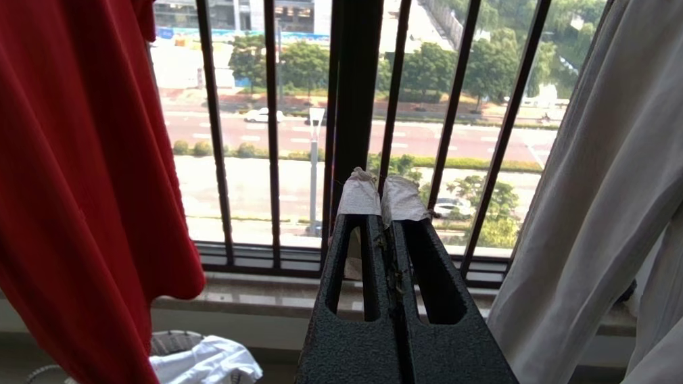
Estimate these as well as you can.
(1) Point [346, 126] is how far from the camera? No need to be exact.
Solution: about 1.0 m
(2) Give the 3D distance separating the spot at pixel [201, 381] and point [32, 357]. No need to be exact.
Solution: about 0.8 m
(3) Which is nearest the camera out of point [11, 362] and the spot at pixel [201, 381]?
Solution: the spot at pixel [201, 381]
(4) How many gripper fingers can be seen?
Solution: Two
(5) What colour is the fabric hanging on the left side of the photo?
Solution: Red
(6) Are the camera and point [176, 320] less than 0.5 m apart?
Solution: no
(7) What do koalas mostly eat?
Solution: Eucalyptus leaves
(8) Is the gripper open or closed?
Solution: The gripper is closed, or very nearly so.
